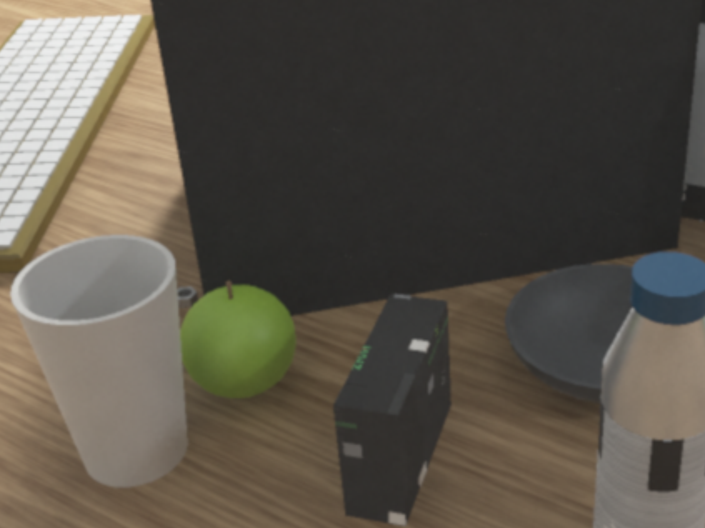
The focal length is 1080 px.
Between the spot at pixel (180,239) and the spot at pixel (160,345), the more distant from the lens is the spot at pixel (180,239).
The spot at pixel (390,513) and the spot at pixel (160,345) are 5.2 inches apart.
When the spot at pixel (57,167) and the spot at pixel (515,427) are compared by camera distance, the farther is the spot at pixel (57,167).
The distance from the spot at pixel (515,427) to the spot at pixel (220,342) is 6.2 inches.
